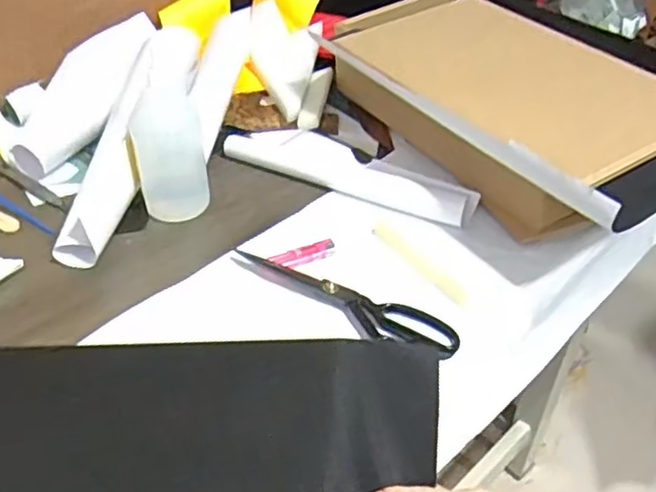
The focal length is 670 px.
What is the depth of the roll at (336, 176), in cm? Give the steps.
Edge pixels: (229, 134), (473, 214)
Physical span ≈ 31.9 cm
Span in the image = √((473 − 229)² + (214 − 134)²) = 257 px
Distance = focal length × physical span ÷ span in the image = 670 × 31.9 ÷ 257 = 83.2 cm
